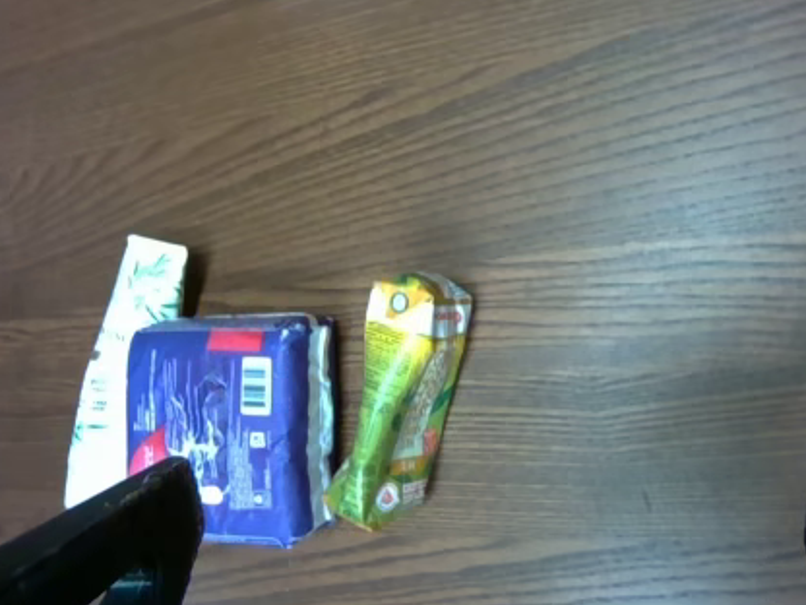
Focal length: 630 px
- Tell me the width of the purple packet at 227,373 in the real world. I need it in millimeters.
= 132
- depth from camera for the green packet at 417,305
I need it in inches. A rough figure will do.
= 13
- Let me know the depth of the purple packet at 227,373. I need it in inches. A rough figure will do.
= 15
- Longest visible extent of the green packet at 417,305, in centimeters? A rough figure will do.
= 14
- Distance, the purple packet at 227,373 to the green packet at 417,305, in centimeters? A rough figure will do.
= 13
